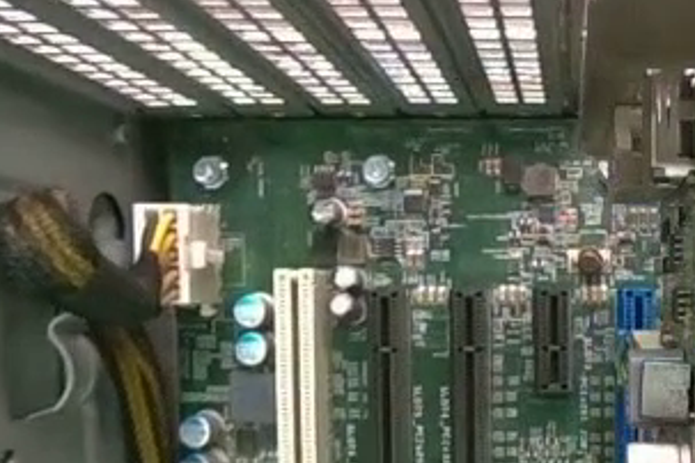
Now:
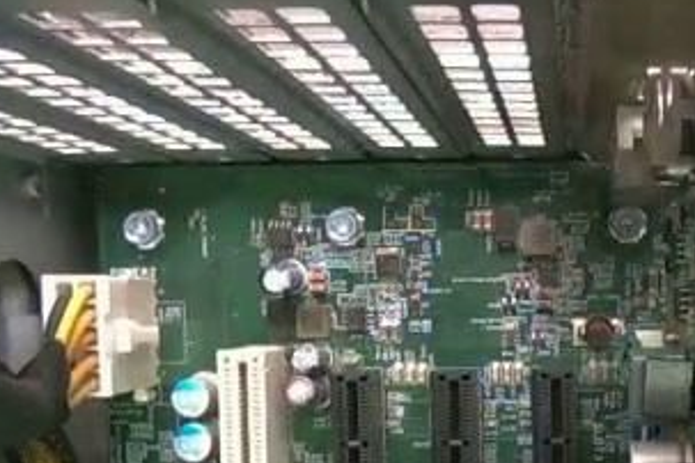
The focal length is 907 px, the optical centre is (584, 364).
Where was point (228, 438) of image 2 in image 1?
[282, 342]
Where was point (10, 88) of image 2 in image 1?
[134, 42]
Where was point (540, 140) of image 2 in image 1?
[541, 98]
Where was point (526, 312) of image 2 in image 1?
[529, 244]
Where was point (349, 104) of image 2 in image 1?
[394, 63]
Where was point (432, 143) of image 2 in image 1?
[454, 100]
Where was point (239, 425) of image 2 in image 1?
[291, 331]
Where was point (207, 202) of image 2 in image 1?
[263, 150]
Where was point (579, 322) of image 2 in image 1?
[573, 252]
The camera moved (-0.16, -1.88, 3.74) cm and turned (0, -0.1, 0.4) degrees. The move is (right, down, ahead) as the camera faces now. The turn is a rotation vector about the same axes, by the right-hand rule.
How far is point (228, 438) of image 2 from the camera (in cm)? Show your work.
Same point in image 1: (282, 342)
Lens distortion: small
Corrected for the turn = (282, 342) rotated by (0, 0.1, -0.4) degrees = (284, 344)
Parallax in y = 344 - 438 = -94 px
Pixels from centre = 344 - 364 = -20 px
Depth = (focal length × move down - pixels from centre × move ahead) / parallax = (907 × (-1.88) - (-20) × 3.74) / (-94) = (-1705.16 - (-74.8)) / (-94) = -1630.36 / (-94) = 17.3 cm
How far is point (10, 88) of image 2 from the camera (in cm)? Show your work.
Same point in image 1: (134, 42)
Lens distortion: too large to triangulate
Depth ≈ 12.2 cm
